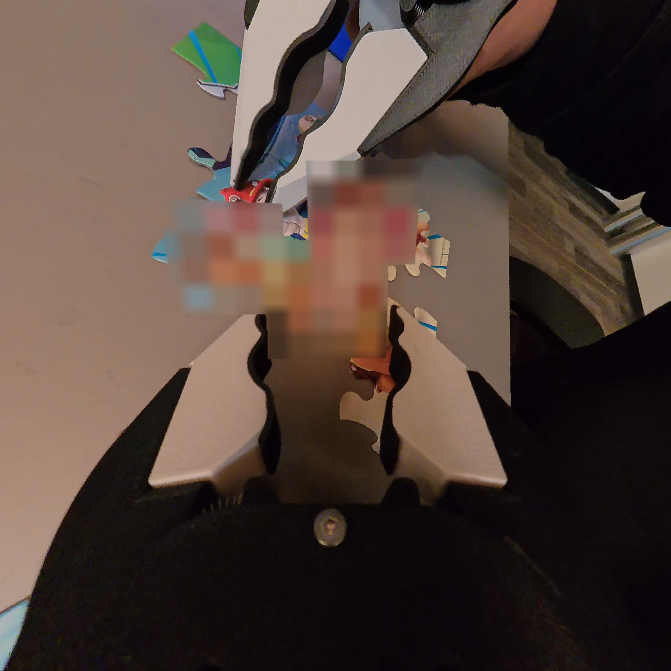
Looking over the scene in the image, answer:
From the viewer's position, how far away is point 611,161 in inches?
8.77

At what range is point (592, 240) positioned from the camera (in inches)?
85.38

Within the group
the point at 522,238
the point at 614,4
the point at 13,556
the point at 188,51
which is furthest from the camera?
the point at 522,238

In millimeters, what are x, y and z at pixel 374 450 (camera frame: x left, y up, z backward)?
(-22, -64, -156)

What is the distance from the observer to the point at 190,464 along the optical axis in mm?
64

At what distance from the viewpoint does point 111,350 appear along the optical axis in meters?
0.119

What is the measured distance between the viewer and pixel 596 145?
0.213 m

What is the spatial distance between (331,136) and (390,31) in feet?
0.132

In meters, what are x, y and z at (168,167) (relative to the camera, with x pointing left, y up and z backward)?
(0.091, 0.091, -0.153)

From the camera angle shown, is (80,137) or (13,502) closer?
(13,502)

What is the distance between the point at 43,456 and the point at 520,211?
2280mm

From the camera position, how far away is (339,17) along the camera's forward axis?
0.381 ft

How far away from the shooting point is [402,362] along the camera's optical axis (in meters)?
0.102

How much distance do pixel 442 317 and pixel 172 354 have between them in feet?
0.579

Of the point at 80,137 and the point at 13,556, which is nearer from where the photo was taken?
the point at 13,556

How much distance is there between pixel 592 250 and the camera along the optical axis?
2117mm

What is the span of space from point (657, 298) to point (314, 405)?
116.69 inches
